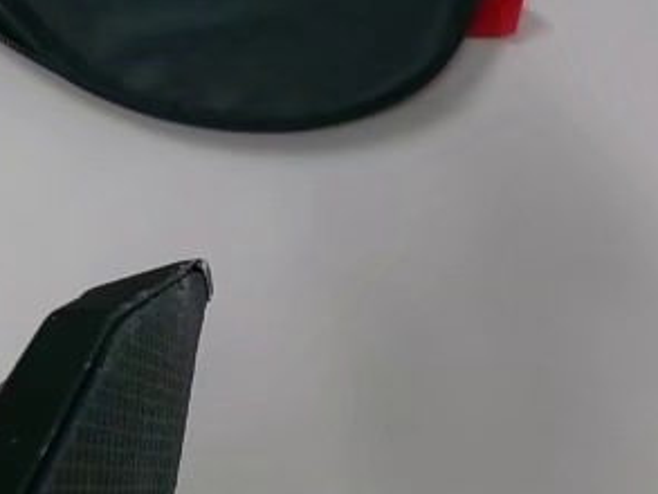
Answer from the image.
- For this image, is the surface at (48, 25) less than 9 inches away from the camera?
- no
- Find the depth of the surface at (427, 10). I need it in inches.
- 12 inches
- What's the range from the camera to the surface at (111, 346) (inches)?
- 3 inches
